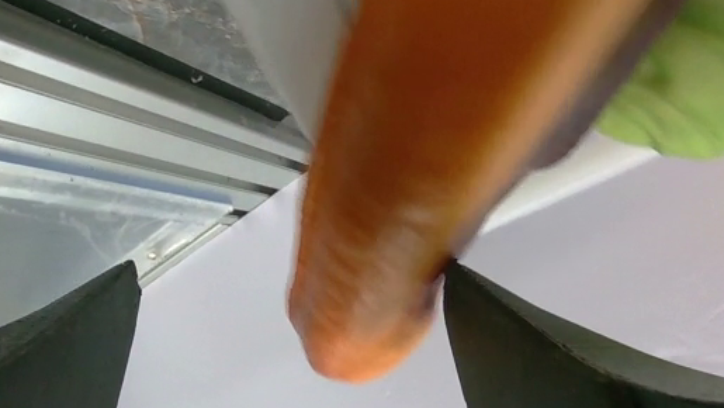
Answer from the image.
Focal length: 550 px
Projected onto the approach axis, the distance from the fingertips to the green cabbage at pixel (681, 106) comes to 10 millimeters.
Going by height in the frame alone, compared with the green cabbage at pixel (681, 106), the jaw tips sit lower.
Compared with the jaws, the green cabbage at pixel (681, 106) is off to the right.
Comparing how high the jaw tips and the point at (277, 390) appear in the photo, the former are higher.
